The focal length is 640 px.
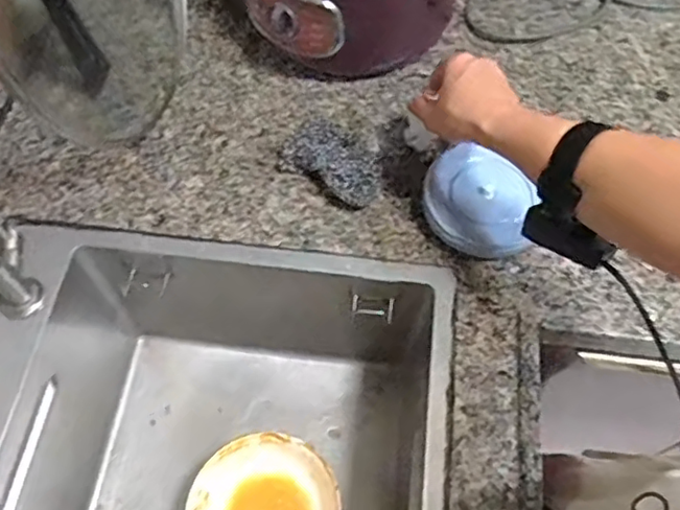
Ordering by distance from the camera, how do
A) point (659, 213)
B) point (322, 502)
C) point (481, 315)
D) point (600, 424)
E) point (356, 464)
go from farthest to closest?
point (600, 424)
point (356, 464)
point (322, 502)
point (481, 315)
point (659, 213)

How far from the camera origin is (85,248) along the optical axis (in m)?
0.650

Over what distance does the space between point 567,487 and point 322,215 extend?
338mm

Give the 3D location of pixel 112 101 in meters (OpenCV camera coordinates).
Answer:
(-0.253, -0.170, 0.717)

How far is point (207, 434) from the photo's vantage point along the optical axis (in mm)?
770

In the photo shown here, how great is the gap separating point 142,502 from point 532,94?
640mm

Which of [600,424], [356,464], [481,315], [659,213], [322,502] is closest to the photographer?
[659,213]

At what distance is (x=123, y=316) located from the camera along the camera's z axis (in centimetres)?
75.0

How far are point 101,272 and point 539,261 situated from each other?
1.466 feet

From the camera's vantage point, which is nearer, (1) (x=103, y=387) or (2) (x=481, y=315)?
(2) (x=481, y=315)

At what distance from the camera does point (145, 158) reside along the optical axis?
2.257ft

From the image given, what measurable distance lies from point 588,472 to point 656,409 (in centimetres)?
33.5

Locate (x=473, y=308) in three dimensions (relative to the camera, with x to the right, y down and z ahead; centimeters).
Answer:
(12.5, 5.0, 60.0)

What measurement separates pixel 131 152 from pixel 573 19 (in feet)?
1.832

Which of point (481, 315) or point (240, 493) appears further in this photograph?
point (240, 493)

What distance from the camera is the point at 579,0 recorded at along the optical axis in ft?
2.690

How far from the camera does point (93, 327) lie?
0.767 m

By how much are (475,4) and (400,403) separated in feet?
1.652

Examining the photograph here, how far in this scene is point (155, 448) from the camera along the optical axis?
75.5 cm

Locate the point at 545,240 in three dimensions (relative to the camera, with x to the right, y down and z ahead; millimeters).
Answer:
(167, -11, 522)

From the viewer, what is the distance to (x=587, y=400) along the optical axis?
873mm

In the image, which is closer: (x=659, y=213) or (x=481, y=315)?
(x=659, y=213)

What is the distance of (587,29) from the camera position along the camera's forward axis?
31.34 inches
